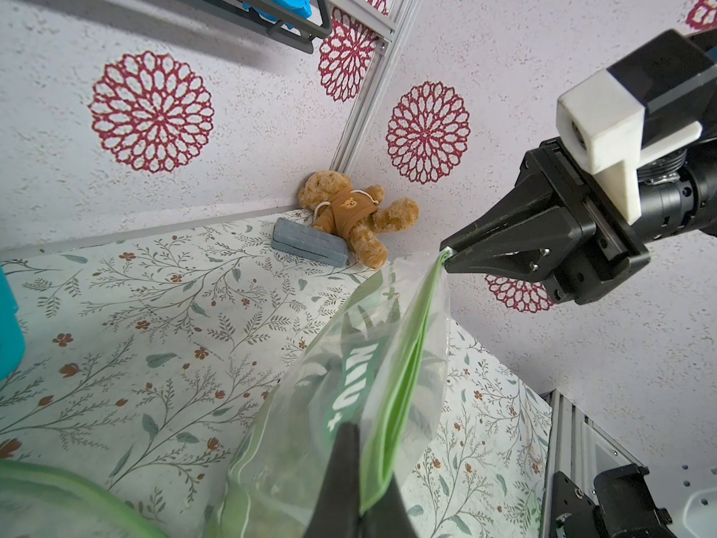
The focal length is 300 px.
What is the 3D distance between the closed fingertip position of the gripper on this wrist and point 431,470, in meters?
0.391

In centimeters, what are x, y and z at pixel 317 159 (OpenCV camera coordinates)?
(-10.3, -26.2, 77.0)

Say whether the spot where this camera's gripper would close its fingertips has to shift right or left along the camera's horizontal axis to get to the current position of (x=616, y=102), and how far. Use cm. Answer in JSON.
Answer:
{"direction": "right", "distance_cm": 10.9}

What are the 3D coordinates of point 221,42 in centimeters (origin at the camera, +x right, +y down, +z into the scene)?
(-20.1, -31.3, 44.6)

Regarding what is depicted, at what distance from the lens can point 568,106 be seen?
0.138 meters

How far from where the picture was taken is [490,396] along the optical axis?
0.565 metres

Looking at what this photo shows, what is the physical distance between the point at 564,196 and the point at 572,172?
21 millimetres

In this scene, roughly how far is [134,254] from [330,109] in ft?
1.590

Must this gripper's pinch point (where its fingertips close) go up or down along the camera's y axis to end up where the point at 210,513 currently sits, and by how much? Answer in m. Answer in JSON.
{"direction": "down", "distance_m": 0.169}

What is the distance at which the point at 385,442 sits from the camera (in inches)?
3.24

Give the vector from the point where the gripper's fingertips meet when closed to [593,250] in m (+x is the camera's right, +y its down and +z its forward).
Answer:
(0.145, -0.061, 0.089)

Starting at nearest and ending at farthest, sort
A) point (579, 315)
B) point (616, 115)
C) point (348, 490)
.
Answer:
point (348, 490), point (616, 115), point (579, 315)

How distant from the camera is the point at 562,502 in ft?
1.485

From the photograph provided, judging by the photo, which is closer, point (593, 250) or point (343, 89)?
point (593, 250)

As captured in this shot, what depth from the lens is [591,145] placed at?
130 mm

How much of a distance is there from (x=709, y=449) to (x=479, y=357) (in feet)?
1.380

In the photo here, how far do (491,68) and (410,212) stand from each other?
0.312 metres

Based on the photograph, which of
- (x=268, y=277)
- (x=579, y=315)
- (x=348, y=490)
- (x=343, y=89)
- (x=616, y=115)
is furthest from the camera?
(x=343, y=89)

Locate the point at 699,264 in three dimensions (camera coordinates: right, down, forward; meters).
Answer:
(0.565, -0.008, 0.483)

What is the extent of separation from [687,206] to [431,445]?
1.282ft

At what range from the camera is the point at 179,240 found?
1.691 feet

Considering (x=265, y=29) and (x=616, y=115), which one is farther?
(x=265, y=29)

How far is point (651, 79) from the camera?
0.120 metres

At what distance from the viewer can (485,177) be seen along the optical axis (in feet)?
2.164

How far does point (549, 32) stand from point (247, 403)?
74.7 cm

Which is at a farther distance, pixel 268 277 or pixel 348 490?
pixel 268 277

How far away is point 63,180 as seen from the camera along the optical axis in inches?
16.05
